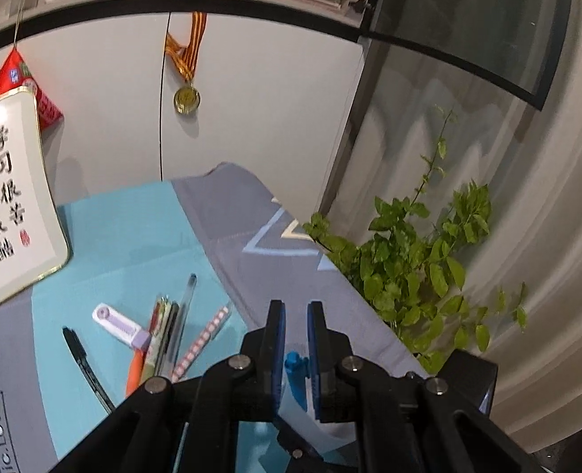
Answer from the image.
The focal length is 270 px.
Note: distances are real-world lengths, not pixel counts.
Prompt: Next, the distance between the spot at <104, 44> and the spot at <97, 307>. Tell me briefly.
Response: Looks like 19.1 inches.

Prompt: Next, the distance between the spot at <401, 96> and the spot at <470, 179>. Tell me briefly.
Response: Looks like 12.6 inches.

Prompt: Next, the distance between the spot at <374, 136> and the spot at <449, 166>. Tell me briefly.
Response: Looks like 11.4 inches.

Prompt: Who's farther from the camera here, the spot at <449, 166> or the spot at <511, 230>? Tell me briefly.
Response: The more distant is the spot at <449, 166>.

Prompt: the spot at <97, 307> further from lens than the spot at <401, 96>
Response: Nope

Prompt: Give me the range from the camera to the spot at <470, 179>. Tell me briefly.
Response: 21.8 inches from the camera.

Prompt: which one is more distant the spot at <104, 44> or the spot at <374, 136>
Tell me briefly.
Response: The spot at <374, 136> is further.

